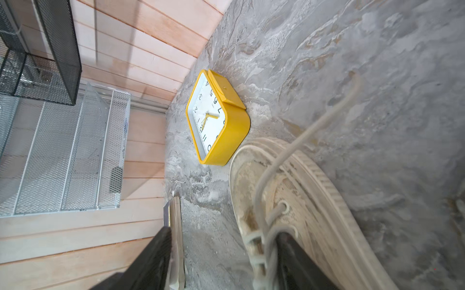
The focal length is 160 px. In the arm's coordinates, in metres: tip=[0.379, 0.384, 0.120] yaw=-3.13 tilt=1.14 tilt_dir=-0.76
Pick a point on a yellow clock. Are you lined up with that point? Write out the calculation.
Yellow clock: pixel (218, 120)
Where the gripper would land if it went straight down: (318, 217)
Offset right in the picture ≈ -0.119 m
Offset up in the picture ≈ 0.116 m
Picture right, in the arm's axes = (cos(yaw), sin(yaw)) = (cos(-3.13), sin(-3.13)) = (-1.000, -0.012)
Picture up, in the arm's axes = (-sin(yaw), cos(yaw)) = (0.012, -1.000)
Move = offset right · picture right + offset up · picture up = -0.119 · (-1.000, -0.012) + 0.116 · (0.012, -1.000) = (0.120, -0.115) m
Goal = tip + move = (0.379, 0.384) + (0.120, -0.115) = (0.499, 0.269) m
Distance to move = √(0.120² + (-0.115)²) = 0.166 m
Lined up (within 0.02 m)? 0.166 ≥ 0.02, so no
